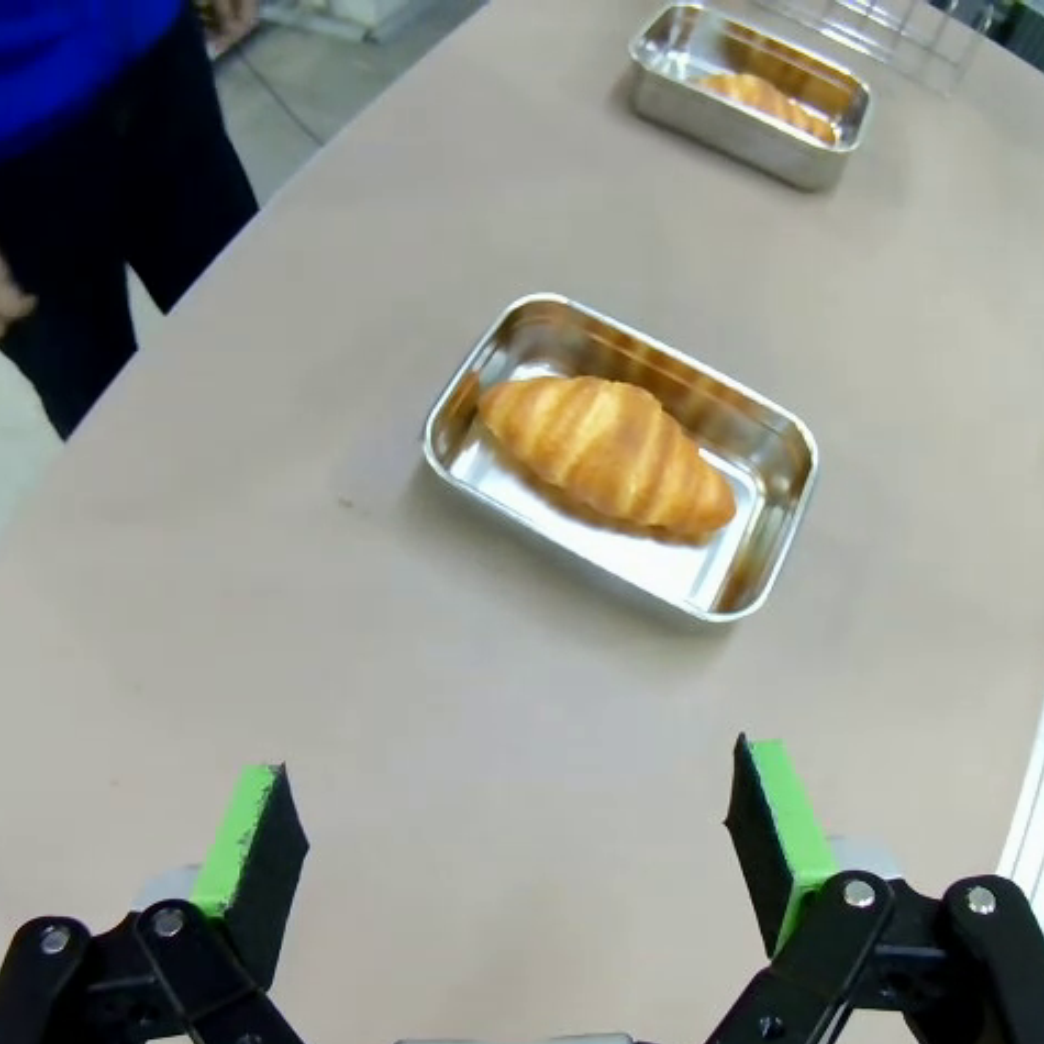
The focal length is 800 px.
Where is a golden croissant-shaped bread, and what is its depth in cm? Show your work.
Position in the image: (596, 438)
Edges: (495, 385), (733, 512)
Span in the image = √((733 - 495)² + (512 - 385)²) = 270 px
True span ≈ 14.5 cm
Depth = focal length × true span / span in the image = 800 × 14.5 / 270 = 43.0 cm
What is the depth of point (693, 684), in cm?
40.2
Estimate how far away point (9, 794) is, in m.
0.35
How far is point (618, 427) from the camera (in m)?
0.40
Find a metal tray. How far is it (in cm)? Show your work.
Position in the image: (719, 581)
Edges: (459, 367), (790, 540)
Span in the image = √((790 - 459)² + (540 - 367)²) = 373 px
True span ≈ 19.2 cm
Depth = focal length × true span / span in the image = 800 × 19.2 / 373 = 41.2 cm
